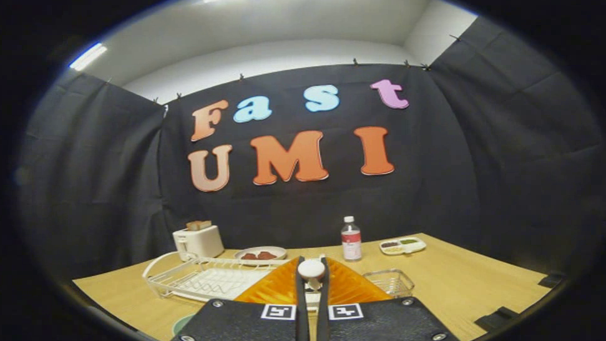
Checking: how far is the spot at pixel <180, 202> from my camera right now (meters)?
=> 1.002 meters
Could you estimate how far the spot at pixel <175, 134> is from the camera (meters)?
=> 1.084 meters
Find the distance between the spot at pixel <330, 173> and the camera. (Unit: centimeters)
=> 90.3 centimeters
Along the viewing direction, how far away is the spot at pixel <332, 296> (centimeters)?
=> 7.9 centimeters
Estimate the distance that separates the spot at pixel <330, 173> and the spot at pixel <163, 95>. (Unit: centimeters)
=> 152.1 centimeters
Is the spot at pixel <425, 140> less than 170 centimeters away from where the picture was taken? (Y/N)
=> Y
